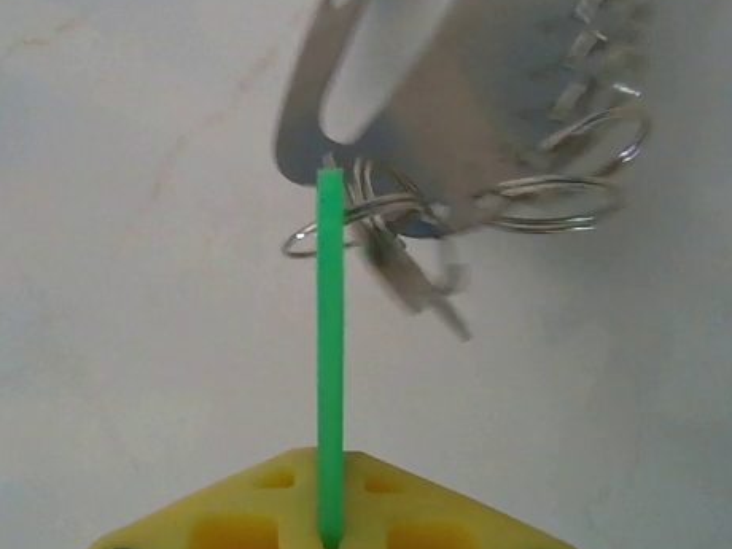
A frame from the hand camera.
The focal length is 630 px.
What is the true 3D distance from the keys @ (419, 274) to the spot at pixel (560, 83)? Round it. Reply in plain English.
About 5 cm.

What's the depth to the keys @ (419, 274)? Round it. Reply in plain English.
Looks like 15 cm.

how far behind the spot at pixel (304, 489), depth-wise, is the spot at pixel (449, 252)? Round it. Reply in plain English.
My estimate is 8 cm.

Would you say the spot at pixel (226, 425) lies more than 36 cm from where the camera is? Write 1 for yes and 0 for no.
0

